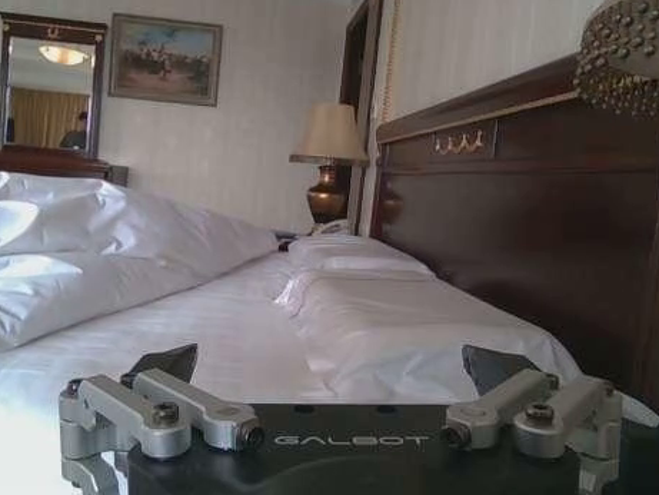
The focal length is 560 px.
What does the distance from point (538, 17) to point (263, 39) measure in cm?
315.2

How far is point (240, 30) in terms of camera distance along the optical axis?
411.7 centimetres

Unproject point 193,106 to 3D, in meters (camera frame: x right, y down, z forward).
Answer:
(-1.024, -1.063, 4.137)

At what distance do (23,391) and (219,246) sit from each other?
97.6cm

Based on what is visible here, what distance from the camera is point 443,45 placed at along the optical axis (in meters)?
2.013

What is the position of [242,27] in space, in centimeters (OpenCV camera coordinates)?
(-65.6, -165.3, 411.7)

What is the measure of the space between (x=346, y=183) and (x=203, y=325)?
2220mm

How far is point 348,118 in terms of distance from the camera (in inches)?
116.85

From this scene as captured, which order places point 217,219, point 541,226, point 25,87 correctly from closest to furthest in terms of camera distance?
1. point 541,226
2. point 217,219
3. point 25,87

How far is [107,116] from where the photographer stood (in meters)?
4.051

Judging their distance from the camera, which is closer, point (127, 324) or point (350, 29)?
point (127, 324)

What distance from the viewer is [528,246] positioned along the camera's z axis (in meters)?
1.251

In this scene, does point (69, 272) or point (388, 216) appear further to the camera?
point (388, 216)

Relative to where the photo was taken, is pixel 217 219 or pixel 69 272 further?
pixel 217 219

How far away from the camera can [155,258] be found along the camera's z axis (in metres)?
1.357

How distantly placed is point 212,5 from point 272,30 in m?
0.481

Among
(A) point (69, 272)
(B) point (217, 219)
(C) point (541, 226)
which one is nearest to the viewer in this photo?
(A) point (69, 272)

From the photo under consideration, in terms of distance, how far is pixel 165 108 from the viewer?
4.106 meters

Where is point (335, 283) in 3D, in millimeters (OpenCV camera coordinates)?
(12, 81, 1259)

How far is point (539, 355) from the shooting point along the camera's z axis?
920mm

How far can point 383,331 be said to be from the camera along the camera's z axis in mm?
899

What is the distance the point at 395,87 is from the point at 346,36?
1.757 metres

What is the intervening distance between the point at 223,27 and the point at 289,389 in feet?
12.462
